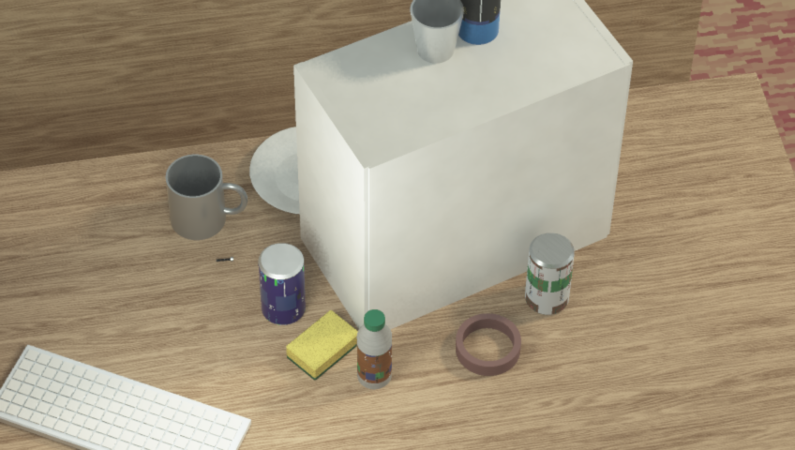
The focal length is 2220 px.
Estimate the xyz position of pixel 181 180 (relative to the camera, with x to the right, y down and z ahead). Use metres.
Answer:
(-0.331, -0.068, 3.402)

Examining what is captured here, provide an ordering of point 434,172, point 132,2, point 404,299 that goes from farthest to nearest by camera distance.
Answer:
1. point 132,2
2. point 404,299
3. point 434,172

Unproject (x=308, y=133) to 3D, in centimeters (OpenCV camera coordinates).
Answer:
(-12.6, -13.0, 315.3)

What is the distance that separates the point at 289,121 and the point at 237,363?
82.3 centimetres

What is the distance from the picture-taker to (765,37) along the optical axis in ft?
15.845

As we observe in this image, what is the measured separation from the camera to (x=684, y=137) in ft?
11.604

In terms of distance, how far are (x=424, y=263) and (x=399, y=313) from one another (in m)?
0.105

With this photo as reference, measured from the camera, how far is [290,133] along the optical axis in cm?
351.0

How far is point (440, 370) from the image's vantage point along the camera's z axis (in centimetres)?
325.2

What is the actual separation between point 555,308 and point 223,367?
1.638ft

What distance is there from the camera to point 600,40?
3131mm

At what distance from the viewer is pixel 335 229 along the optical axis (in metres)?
3.213

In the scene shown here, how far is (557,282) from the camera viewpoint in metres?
3.251

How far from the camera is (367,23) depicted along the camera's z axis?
382.1cm

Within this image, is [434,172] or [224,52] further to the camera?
[224,52]

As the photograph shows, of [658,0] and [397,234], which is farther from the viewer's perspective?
[658,0]

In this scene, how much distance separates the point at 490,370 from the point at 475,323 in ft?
0.275
